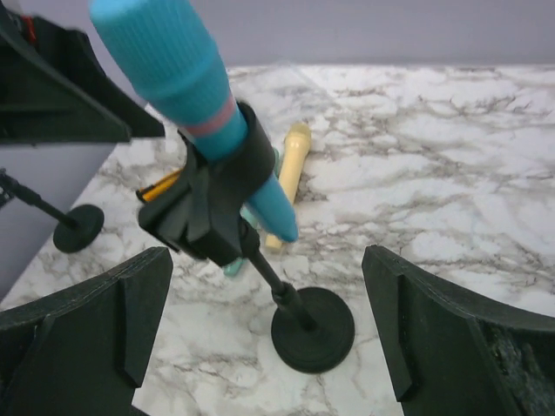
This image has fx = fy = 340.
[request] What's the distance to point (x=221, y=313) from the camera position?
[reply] 500 mm, roughly.
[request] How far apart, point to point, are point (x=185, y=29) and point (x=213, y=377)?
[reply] They're about 437 mm apart.
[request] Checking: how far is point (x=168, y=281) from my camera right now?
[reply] Maybe 147 mm.
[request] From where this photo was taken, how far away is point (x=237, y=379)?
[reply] The camera is 443 mm from point (x=237, y=379).
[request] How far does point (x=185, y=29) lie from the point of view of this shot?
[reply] It's 141 mm away.
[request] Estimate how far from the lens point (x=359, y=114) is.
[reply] That's 631 mm.
